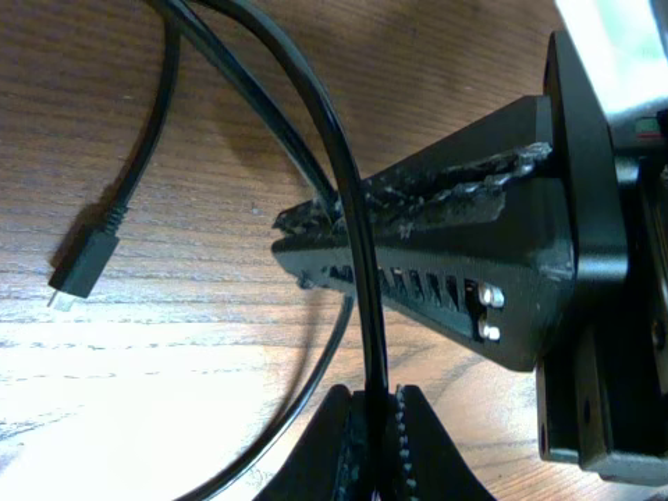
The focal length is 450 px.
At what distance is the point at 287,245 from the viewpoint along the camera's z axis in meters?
0.13

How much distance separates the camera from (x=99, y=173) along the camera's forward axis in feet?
0.48

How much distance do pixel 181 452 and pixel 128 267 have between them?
0.244 ft

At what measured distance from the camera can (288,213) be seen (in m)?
0.13

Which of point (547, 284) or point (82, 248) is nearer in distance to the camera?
point (547, 284)

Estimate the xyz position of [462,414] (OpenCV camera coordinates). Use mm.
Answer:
(72, 92, 247)

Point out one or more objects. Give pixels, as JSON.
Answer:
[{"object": "black cable", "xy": [355, 209]}]

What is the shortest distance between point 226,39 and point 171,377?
0.12 m

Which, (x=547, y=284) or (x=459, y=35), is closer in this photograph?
(x=547, y=284)

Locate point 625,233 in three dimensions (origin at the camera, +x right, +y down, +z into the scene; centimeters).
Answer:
(5.3, -0.3, 7.7)

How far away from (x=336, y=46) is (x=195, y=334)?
121mm

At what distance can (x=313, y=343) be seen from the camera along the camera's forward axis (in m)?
0.19

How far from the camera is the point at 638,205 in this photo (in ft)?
0.28

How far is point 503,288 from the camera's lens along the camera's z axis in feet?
0.30

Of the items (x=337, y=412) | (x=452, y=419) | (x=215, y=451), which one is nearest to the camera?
(x=337, y=412)

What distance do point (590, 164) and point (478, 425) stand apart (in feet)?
0.69

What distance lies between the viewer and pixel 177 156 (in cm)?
15.6

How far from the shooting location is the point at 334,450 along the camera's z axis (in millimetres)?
67
